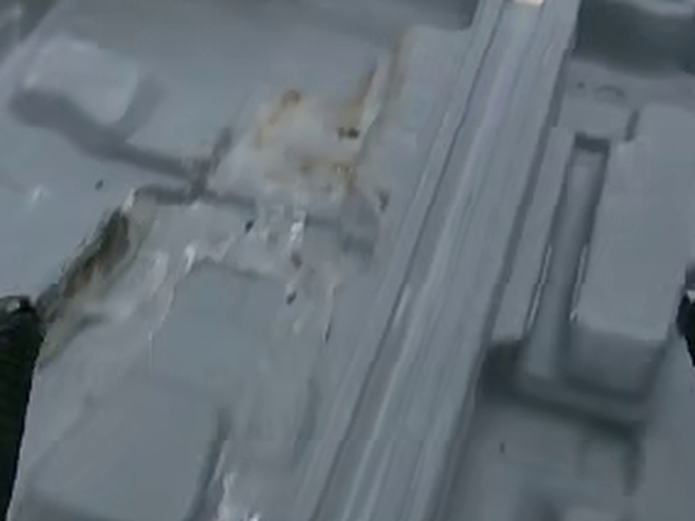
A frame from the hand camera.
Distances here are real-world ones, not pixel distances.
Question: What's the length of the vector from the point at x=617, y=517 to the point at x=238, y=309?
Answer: 7.1 centimeters

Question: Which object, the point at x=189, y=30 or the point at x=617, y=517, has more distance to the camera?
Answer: The point at x=189, y=30

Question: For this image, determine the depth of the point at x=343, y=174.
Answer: 19.1 centimeters

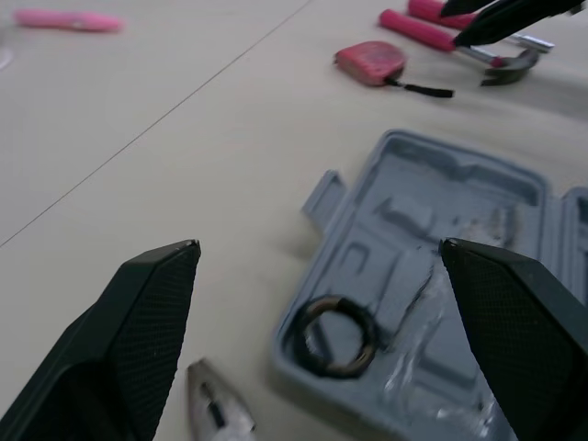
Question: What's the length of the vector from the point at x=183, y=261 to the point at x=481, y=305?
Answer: 7.1 centimeters

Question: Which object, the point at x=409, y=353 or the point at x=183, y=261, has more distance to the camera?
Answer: The point at x=409, y=353

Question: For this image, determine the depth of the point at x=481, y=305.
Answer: 8.1 centimeters

